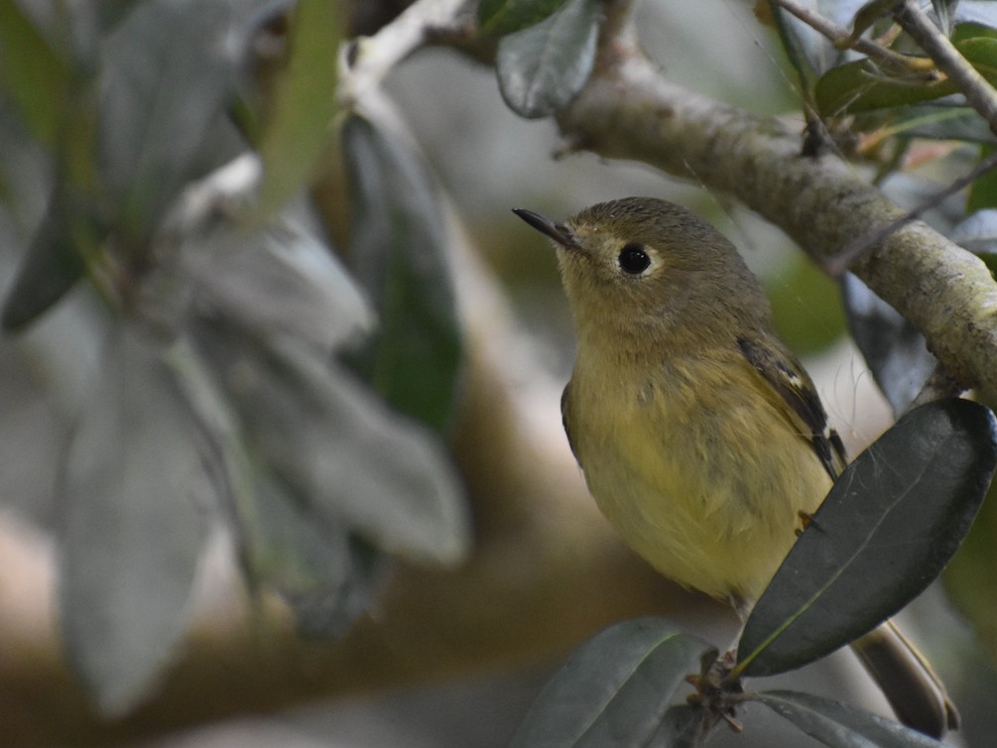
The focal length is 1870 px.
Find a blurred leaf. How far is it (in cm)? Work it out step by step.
Pixel: (131, 523)
Endpoints: (117, 715), (142, 329)
Size in the image = √((142 − 117)² + (715 − 329)²) = 387 px
Real size ≈ 5.9 cm
Depth = focal length × real size / size in the image = 1870 × 5.9 / 387 = 28.5 cm
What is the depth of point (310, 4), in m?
0.263
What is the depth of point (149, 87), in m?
0.304
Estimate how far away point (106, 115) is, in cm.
30.3
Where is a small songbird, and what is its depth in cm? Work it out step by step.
Pixel: (703, 417)
Endpoints: (584, 212), (936, 735)
Size in the image = √((936 − 584)² + (735 − 212)²) = 630 px
Real size ≈ 10.4 cm
Depth = focal length × real size / size in the image = 1870 × 10.4 / 630 = 30.9 cm
